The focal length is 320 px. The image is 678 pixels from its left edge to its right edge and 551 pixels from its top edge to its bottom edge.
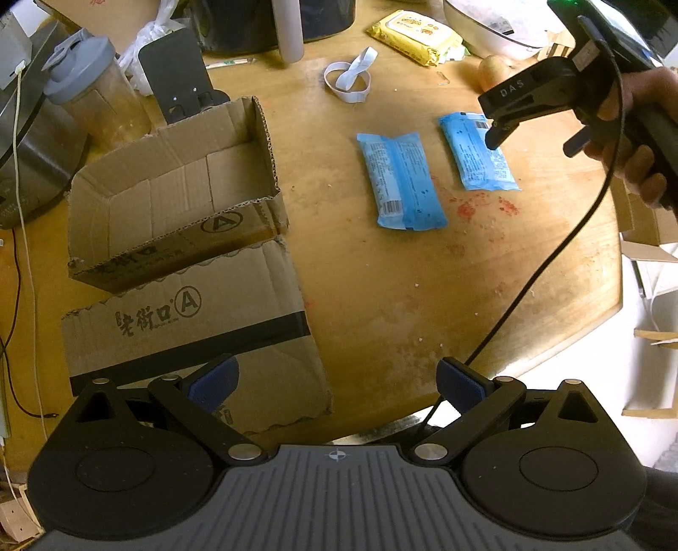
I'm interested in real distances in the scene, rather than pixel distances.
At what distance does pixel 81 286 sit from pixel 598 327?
27.05 inches

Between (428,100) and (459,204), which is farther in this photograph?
(428,100)

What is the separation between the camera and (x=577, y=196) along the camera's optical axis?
353 millimetres

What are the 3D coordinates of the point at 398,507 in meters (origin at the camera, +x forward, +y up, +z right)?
(0.045, -0.040, 0.011)

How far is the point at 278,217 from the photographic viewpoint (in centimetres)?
27.8

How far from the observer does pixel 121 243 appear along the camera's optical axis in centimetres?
31.2

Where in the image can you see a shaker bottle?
(91, 98)

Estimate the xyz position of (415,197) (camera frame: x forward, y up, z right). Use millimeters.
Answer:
(312, 90, 82)

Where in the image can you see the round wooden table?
[381, 296]

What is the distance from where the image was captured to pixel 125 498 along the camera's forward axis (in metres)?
0.039

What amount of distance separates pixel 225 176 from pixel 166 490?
1.123 ft

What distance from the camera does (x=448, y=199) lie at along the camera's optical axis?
340 mm

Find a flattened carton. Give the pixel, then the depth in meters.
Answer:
[190, 321], 0.216 meters

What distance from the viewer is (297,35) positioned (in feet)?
1.012

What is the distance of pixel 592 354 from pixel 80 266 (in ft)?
2.038

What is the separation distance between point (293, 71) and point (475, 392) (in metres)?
0.459

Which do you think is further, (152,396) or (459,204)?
(459,204)

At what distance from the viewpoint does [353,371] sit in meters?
0.300

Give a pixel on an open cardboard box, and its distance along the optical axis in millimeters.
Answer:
(169, 195), 327 millimeters

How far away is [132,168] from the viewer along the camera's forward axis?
0.299 meters
